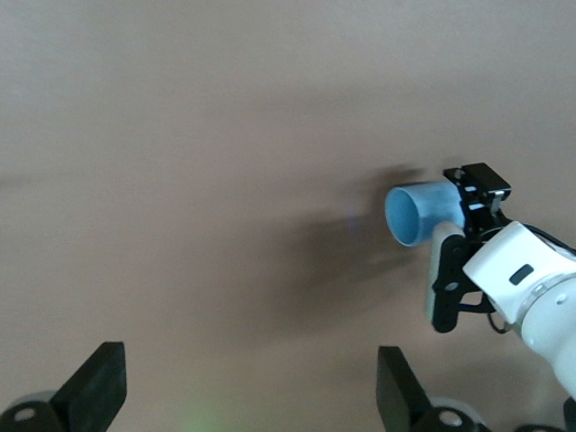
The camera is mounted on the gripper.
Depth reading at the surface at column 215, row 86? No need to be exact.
48 centimetres.
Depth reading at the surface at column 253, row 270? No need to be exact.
57 centimetres.
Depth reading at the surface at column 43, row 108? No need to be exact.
45 centimetres.
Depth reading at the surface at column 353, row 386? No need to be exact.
69 centimetres.
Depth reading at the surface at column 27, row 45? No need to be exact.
42 centimetres.
